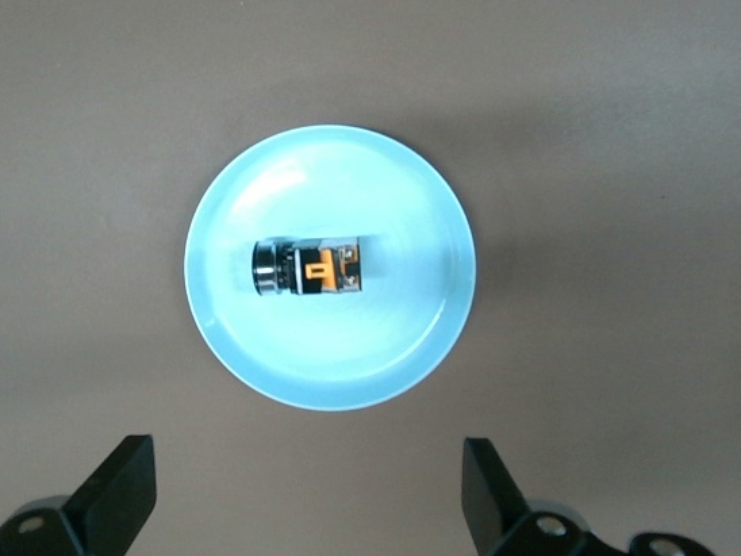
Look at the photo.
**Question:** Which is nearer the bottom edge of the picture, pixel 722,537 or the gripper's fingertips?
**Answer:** Pixel 722,537 is closer to the bottom edge than the gripper's fingertips.

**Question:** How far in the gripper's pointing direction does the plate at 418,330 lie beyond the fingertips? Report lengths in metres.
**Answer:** I'd say 0.19 m.

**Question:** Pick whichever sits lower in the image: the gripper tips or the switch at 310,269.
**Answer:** In the image, the gripper tips appear lower than the switch at 310,269.

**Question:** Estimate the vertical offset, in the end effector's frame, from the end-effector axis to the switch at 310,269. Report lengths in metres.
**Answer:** Go 0.05 m up.

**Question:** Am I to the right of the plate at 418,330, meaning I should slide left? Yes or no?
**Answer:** No.

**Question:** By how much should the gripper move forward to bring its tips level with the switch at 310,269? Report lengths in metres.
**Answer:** Around 0.15 m to go.

